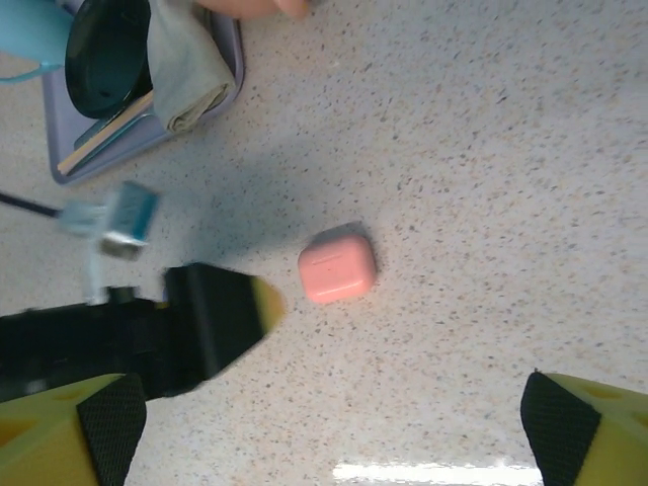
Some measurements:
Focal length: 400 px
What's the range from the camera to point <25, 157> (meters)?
0.540
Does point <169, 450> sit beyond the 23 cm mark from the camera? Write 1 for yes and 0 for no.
1
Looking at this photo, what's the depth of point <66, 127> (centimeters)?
48.5
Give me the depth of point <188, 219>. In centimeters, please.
38.8
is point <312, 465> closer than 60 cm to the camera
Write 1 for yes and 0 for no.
1
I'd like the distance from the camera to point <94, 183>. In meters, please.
0.463
